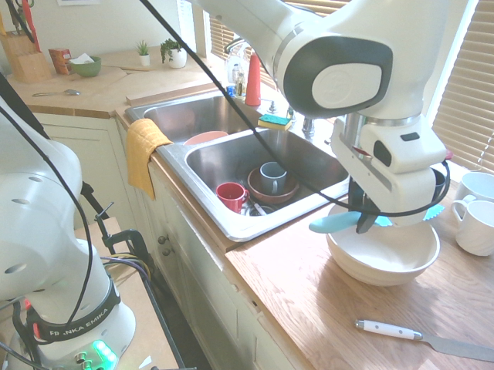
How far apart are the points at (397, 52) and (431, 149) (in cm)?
11.1
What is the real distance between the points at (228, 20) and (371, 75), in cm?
18.1
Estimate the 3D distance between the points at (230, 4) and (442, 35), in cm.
22.7
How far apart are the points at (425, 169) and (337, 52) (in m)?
0.172
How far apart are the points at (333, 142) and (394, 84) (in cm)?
18.8
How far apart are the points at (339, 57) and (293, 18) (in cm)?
11.1
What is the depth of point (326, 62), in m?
0.283
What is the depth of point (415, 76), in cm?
31.6
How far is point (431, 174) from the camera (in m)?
0.343
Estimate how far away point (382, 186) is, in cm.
38.6
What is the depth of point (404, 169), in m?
0.332
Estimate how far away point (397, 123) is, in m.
0.347
